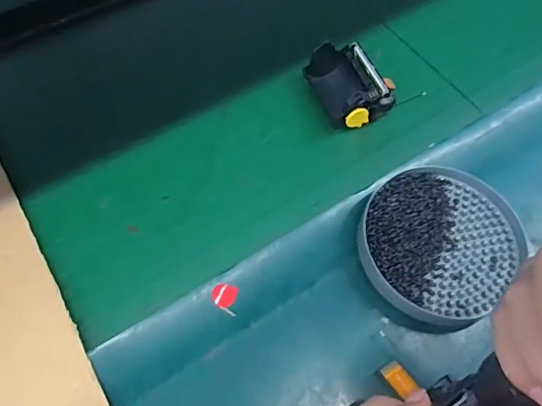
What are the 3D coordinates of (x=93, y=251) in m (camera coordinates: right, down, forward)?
(-0.131, 0.035, 0.353)

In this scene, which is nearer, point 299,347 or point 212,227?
point 299,347

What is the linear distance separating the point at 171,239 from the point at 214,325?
8.3cm

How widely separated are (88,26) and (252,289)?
1.015ft

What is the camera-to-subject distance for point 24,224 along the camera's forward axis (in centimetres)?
35.3

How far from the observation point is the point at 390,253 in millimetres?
341

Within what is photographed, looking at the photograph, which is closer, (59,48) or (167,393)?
(167,393)

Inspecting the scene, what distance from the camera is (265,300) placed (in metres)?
0.336

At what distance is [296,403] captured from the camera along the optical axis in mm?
309

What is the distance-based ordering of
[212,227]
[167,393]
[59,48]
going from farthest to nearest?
[59,48] > [212,227] > [167,393]

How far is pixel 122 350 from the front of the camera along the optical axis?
309 mm

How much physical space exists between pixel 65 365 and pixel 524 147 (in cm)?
39.1

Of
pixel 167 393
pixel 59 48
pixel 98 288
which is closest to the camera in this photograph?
pixel 167 393

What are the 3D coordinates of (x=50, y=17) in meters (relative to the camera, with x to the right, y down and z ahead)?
(-0.209, -0.177, 0.454)

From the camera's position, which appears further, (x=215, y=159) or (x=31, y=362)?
(x=215, y=159)

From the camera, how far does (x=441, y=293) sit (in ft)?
1.110

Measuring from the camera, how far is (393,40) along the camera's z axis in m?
0.482

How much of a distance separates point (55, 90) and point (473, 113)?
14.40 inches

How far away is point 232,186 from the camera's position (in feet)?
1.292

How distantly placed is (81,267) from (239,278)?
0.376 feet

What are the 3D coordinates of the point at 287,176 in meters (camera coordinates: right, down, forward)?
(0.014, -0.022, 0.403)

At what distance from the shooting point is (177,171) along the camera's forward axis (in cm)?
39.1

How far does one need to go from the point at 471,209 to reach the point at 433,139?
0.240ft
